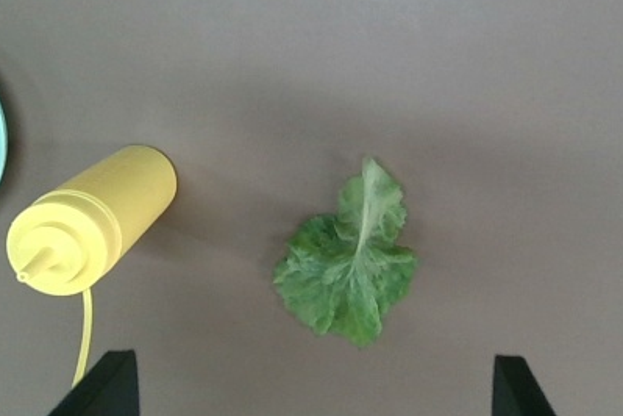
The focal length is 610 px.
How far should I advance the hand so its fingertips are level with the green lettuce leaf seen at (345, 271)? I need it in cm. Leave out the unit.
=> 35.4
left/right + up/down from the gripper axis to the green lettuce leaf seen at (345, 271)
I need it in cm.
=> right: 0.1, down: 8.9
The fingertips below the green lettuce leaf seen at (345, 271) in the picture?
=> Yep.
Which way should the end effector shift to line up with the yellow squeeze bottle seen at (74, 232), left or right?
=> left
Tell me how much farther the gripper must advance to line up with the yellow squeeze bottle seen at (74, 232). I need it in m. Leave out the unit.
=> 0.204
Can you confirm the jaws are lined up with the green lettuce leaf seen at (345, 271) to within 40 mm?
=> Nope.
